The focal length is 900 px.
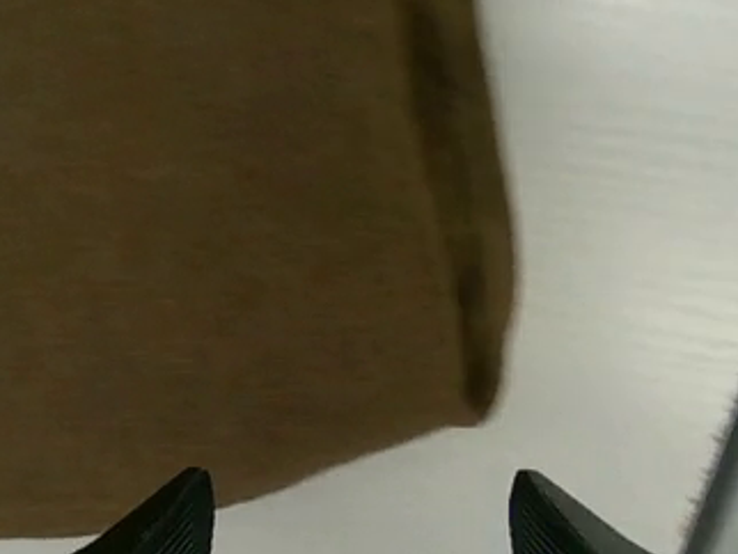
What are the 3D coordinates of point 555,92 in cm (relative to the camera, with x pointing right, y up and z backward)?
(4.6, 4.5, -22.7)

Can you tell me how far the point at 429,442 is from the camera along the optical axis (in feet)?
0.869

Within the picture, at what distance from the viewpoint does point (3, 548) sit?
0.985ft

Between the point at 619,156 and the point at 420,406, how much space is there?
84 millimetres

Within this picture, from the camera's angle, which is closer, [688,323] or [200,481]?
[200,481]

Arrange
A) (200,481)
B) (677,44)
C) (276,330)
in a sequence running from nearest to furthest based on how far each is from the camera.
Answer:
(200,481) < (677,44) < (276,330)

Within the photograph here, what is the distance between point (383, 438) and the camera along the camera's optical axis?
252 mm

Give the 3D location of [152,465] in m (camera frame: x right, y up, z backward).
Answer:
(-0.065, -0.057, -0.265)

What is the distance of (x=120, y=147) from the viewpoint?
235 mm

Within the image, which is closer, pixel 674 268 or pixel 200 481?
pixel 200 481

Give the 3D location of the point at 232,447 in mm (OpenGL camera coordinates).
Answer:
(-40, -51, -259)

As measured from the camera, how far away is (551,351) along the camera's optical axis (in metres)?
0.250

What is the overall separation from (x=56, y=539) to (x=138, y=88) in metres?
0.149

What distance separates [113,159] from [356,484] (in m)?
0.119

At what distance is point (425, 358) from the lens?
0.797 ft

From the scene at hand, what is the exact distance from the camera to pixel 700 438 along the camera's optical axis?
0.826 ft

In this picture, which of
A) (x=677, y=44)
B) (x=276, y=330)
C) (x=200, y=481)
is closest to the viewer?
(x=200, y=481)

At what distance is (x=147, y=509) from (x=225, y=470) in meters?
0.143

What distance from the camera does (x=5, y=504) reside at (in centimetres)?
27.8

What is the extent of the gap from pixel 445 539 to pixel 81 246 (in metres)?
0.140

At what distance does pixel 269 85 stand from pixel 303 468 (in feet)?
0.355

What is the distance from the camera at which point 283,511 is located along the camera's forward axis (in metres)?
0.280
